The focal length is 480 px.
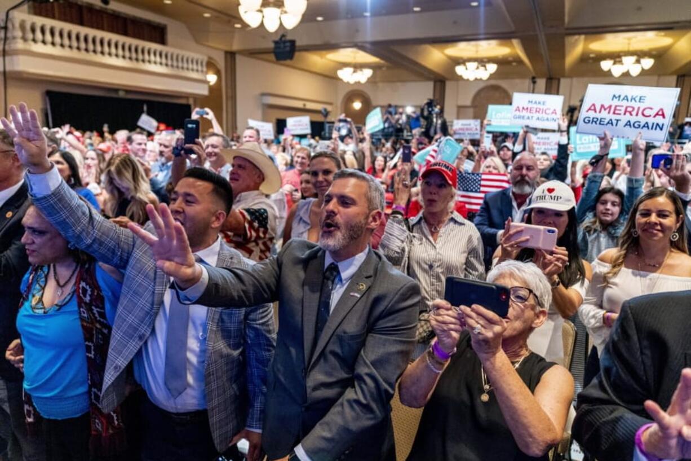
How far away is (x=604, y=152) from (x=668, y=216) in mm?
1380

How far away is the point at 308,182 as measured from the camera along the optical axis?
3.82 m

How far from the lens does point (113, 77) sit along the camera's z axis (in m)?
10.7

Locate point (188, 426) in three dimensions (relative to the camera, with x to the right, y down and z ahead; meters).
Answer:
(-0.55, 0.69, 1.70)

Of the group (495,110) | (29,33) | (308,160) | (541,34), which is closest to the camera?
(308,160)

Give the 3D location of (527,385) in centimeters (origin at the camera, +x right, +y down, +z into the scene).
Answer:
(54, 46, 142)

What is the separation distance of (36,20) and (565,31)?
1054 centimetres

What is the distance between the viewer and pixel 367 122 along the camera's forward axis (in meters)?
7.32

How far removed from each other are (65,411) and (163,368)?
18.3 inches

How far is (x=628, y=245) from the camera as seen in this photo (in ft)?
7.64

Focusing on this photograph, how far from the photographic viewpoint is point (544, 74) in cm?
1639

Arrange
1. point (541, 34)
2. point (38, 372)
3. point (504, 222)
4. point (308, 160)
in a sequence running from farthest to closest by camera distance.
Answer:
point (541, 34) → point (308, 160) → point (504, 222) → point (38, 372)

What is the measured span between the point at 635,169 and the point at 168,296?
9.86 ft

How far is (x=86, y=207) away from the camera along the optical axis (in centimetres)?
162

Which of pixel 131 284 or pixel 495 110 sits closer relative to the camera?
pixel 131 284

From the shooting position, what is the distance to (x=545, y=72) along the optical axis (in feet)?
52.4

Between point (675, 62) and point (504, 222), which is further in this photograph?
point (675, 62)

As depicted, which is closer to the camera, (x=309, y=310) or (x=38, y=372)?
(x=309, y=310)

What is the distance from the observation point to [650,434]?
859 mm

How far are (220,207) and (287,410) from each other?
2.61 ft

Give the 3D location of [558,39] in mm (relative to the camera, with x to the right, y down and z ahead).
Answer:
(4800, -4298, 10836)

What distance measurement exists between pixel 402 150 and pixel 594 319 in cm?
245

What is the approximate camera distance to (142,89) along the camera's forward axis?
11750 mm
